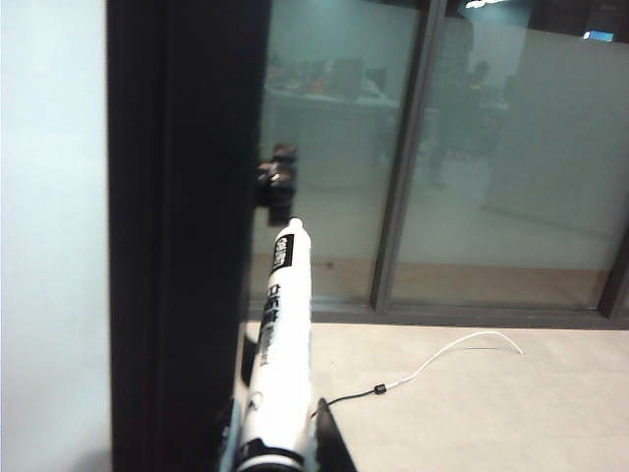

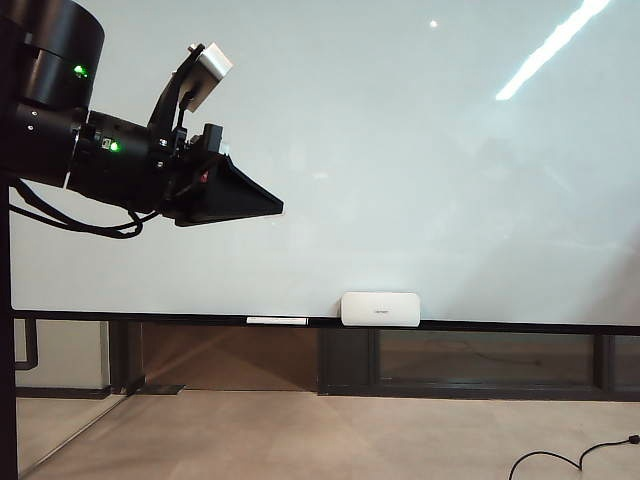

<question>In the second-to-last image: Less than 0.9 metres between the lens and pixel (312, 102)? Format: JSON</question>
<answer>{"answer": false}</answer>
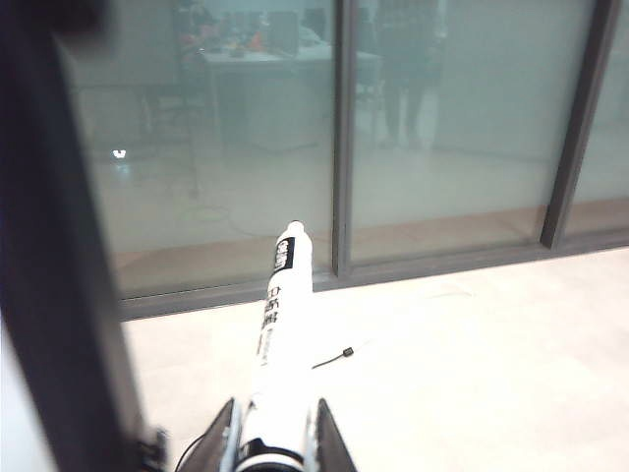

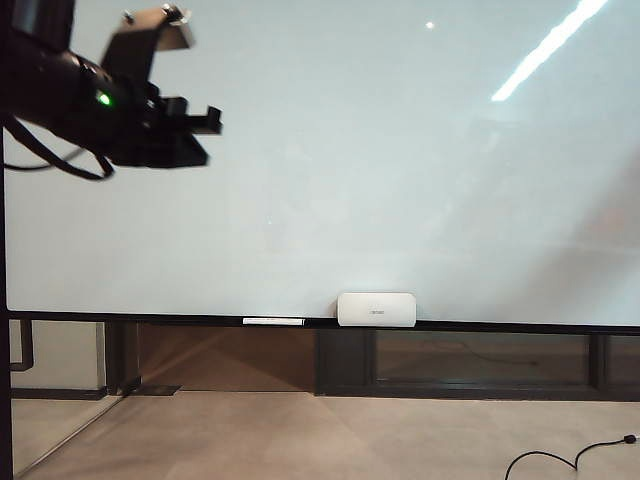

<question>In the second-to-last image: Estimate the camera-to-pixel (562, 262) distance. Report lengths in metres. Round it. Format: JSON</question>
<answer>{"answer_m": 2.2}</answer>
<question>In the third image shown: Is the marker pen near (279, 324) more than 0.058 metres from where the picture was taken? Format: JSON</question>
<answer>{"answer": true}</answer>
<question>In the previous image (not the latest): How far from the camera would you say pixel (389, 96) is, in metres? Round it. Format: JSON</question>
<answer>{"answer_m": 1.5}</answer>
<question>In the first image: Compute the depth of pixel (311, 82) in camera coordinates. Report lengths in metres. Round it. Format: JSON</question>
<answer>{"answer_m": 1.3}</answer>
